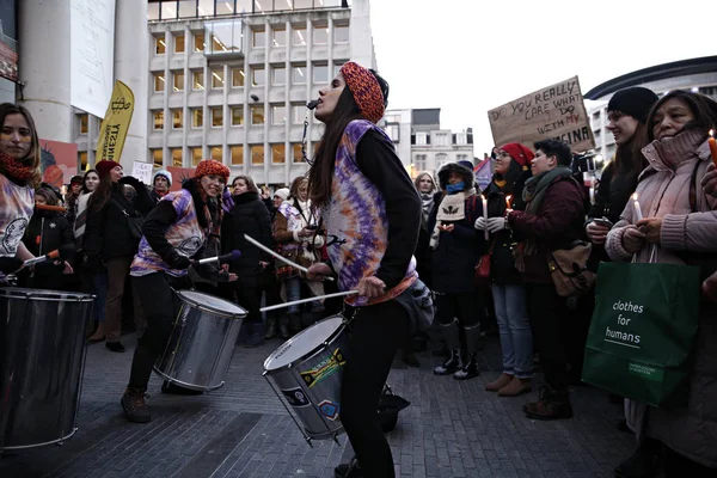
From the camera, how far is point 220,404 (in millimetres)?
4688

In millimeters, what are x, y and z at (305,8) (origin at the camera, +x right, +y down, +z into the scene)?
(-4763, -20603, 45344)

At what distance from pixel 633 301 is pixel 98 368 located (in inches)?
221

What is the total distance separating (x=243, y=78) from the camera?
149 feet

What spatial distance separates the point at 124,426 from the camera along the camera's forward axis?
13.3 ft

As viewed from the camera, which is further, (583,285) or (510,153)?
(510,153)

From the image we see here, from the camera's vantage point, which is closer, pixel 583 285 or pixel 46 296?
pixel 46 296

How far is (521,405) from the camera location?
15.4 feet

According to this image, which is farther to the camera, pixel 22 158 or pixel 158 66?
pixel 158 66

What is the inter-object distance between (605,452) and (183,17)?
5185cm

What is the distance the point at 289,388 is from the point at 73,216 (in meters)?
7.53

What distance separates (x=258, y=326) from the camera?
7.56m

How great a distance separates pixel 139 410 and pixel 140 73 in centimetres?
1265

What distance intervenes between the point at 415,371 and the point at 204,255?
276 centimetres

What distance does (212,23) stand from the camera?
4528 centimetres

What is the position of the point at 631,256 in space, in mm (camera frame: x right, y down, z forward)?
(1635, 104, 3031)

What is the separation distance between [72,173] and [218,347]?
8115 millimetres

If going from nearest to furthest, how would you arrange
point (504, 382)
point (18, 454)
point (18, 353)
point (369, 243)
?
point (369, 243), point (18, 353), point (18, 454), point (504, 382)

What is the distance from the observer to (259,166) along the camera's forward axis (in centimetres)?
4441

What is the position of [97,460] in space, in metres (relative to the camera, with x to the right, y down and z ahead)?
(-1.73, 1.47, 3.36)

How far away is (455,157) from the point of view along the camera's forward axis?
77.3 m

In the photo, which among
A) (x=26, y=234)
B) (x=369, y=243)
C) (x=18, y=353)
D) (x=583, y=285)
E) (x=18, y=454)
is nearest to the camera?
(x=369, y=243)

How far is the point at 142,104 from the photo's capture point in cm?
1478
